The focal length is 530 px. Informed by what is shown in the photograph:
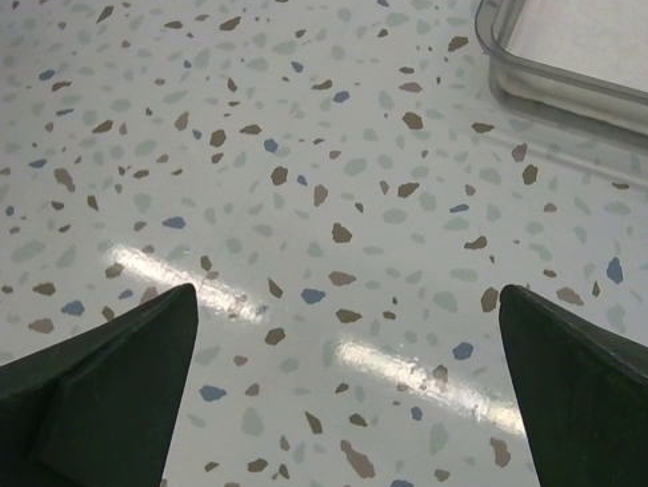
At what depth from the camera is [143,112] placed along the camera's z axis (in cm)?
49.8

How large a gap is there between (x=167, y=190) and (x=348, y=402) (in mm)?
237

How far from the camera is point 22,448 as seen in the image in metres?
0.074

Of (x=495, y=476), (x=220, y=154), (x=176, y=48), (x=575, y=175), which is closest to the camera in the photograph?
(x=495, y=476)

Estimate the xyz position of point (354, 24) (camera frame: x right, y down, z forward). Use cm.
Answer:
(3.0, -21.9, 52.0)

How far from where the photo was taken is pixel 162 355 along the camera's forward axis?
4.90 inches

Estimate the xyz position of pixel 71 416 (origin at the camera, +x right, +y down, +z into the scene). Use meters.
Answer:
(-0.040, 0.028, 0.086)

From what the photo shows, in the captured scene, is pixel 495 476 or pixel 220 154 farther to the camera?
pixel 220 154

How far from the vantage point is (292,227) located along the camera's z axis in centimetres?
43.7

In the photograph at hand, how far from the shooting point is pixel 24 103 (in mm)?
515

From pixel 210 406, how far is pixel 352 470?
0.112 meters

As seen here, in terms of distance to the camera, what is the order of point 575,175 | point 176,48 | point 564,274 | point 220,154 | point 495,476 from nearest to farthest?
point 495,476 < point 564,274 < point 575,175 < point 220,154 < point 176,48

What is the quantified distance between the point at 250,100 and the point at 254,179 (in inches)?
3.38

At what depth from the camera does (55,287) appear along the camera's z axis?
0.435 meters

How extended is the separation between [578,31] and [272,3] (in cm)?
30.2

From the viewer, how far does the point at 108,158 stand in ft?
1.577

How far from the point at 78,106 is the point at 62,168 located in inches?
2.74

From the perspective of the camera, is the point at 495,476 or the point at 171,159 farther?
the point at 171,159

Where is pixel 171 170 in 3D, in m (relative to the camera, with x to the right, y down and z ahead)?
(-0.135, -0.065, 0.470)

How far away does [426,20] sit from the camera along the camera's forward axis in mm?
515

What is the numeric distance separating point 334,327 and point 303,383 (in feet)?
0.154

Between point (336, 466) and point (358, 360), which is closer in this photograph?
point (336, 466)

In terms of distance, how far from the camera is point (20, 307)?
0.431m
